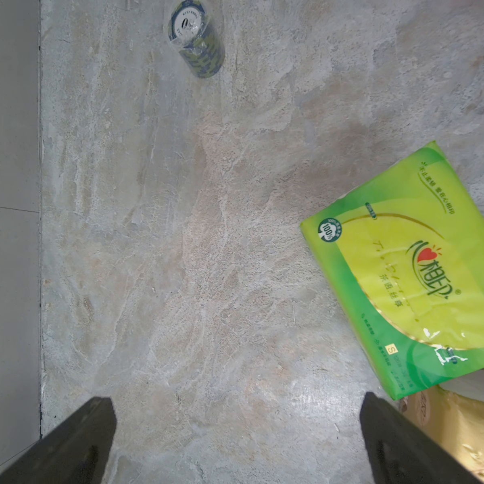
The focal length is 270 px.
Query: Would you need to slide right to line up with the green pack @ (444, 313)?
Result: Yes.
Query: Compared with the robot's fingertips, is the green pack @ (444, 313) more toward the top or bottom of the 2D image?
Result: Top.
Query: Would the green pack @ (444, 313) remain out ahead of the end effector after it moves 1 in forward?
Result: Yes.
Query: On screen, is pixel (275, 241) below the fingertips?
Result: No.
